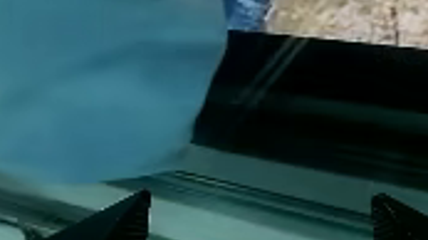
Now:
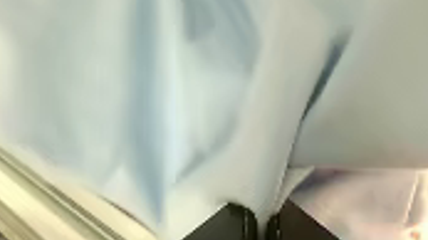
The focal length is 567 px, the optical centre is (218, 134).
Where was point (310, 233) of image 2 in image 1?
on the gripper
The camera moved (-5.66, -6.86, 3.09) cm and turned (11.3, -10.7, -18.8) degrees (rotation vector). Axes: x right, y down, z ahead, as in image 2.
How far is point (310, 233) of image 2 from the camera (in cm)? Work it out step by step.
In image 1: it moves with the camera, so can't triangulate
Depth: about 13.0 cm
